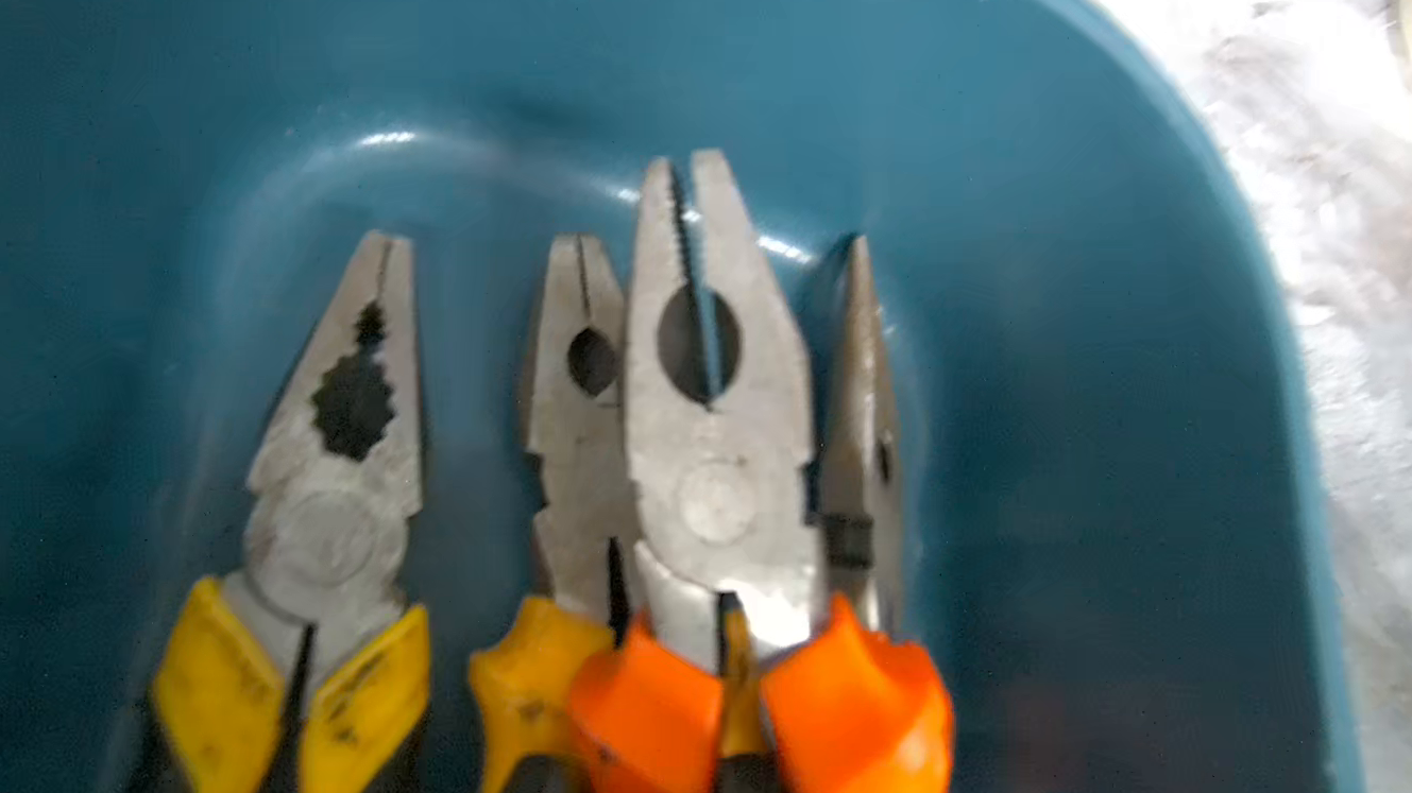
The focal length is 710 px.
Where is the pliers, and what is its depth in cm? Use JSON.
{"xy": [312, 618], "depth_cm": 9.3}
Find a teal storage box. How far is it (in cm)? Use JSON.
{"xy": [142, 44], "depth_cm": 8.2}
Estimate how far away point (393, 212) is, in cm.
12.2
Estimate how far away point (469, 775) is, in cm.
10.9
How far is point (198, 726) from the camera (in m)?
0.086
